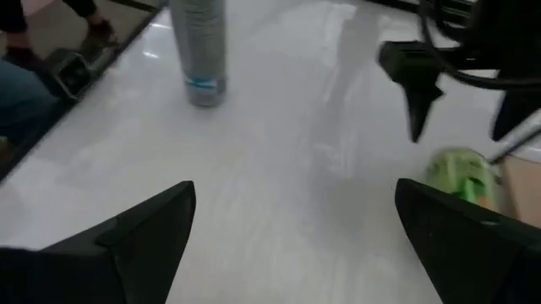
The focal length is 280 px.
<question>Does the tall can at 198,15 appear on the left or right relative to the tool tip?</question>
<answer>The side of the gripper that the tall can at 198,15 is on is the left.</answer>
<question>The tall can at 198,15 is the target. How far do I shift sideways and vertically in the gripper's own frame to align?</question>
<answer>Aligning the claw with the tall can at 198,15 in the gripper frame takes 7.9 cm left and 8.6 cm up.</answer>
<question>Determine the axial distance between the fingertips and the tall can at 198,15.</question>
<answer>The approach-axis offset between the TCP and the tall can at 198,15 is 18.8 cm.</answer>
